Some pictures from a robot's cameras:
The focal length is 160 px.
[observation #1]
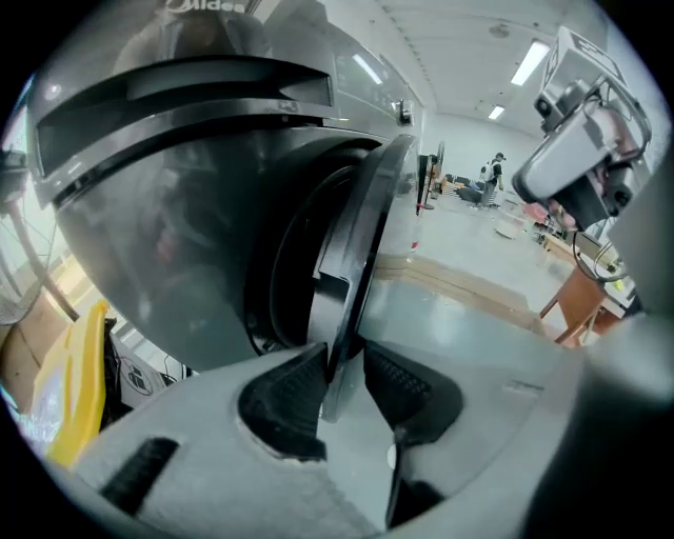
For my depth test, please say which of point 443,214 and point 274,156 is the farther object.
Point 443,214 is further.
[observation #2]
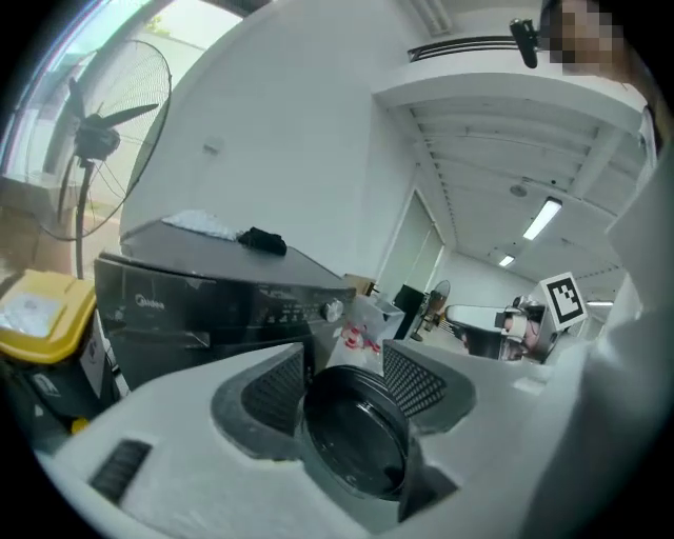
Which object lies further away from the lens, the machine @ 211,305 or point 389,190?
My answer is point 389,190.
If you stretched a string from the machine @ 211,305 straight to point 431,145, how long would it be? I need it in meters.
Close to 2.57 meters.
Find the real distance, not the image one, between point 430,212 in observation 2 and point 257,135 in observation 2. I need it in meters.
About 3.20 meters apart.
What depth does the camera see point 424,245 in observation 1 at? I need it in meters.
It's about 1.84 meters away.
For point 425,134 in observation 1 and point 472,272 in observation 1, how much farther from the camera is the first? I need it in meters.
My estimate is 2.11 meters.
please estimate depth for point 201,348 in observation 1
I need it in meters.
0.12 meters or so.
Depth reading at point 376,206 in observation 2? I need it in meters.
1.61 meters from the camera.
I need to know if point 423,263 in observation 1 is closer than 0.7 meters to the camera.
No.
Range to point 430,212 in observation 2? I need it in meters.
Roughly 2.90 meters from the viewpoint.
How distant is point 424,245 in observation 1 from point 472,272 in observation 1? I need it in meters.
Close to 0.64 meters.
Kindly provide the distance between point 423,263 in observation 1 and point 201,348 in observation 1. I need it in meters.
Just about 1.52 meters.
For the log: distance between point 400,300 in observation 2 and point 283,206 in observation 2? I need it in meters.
Estimated: 2.20 meters.
